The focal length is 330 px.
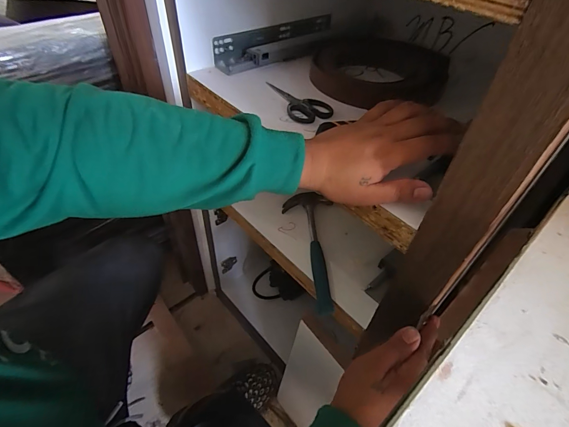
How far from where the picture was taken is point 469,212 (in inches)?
10.39

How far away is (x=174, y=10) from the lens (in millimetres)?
490

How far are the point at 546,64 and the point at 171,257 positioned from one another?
950 millimetres

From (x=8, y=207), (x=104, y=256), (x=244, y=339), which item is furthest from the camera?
(x=244, y=339)

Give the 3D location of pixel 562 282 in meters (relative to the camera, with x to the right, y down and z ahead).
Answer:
(0.179, 0.044, 0.206)

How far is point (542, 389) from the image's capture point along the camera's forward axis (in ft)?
0.521

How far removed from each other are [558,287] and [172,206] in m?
0.329

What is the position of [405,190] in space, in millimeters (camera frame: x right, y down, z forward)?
(117, -22, 314)

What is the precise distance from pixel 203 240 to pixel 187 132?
0.568m

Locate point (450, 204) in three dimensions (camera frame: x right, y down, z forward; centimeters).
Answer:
(14.1, -0.7, 27.5)

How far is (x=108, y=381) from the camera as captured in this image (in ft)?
1.473

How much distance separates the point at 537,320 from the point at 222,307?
2.998ft

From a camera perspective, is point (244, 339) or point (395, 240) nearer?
point (395, 240)

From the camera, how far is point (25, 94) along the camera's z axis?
27.7 centimetres

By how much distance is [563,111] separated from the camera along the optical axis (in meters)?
0.188

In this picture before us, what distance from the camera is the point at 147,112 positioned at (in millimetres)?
306

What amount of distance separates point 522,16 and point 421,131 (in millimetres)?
136

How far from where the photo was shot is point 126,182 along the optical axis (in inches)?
12.41

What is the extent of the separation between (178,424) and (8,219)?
576 mm

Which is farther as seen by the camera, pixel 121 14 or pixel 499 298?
pixel 121 14

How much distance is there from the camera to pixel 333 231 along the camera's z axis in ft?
1.951

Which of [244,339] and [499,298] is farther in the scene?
[244,339]

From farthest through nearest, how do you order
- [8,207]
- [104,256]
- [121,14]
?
[104,256], [121,14], [8,207]
